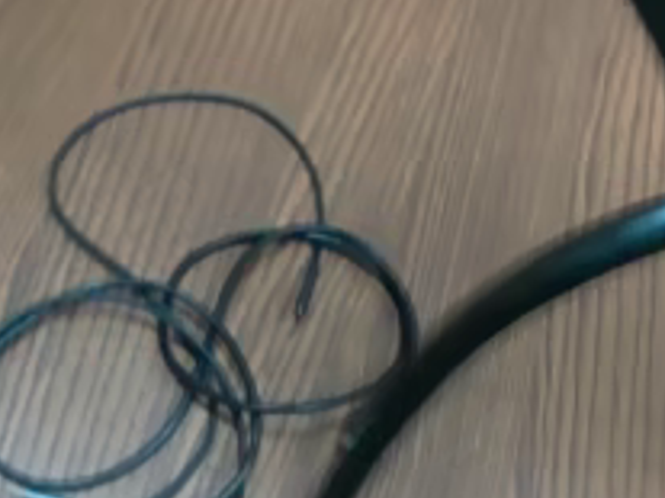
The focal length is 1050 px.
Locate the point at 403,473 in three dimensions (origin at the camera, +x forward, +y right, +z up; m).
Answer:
(0.533, 0.034, -0.115)

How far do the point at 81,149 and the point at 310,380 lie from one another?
0.631 ft

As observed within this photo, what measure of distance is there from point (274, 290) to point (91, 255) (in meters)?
0.103

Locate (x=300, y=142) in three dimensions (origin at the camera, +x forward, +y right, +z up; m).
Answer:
(0.635, -0.022, 0.062)

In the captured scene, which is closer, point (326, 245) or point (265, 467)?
point (265, 467)

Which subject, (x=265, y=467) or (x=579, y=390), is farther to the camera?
(x=579, y=390)

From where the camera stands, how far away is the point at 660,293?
24.61 inches

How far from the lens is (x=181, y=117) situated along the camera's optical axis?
2.061 ft

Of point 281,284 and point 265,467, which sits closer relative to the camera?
point 265,467

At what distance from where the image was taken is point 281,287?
1.898 feet

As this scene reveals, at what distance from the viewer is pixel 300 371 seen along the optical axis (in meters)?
0.552

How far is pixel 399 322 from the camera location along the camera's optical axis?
0.580 meters

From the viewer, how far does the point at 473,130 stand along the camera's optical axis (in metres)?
0.666

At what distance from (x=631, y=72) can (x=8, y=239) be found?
41.6cm

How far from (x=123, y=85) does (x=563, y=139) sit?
0.895 ft

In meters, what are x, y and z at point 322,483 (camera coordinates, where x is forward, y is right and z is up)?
(0.522, -0.006, -0.118)

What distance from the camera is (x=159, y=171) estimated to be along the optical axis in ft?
1.983

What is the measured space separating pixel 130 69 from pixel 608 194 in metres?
0.300

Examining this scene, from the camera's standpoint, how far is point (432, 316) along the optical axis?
0.587 m

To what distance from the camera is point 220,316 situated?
0.560 meters

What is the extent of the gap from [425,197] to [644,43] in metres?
0.213
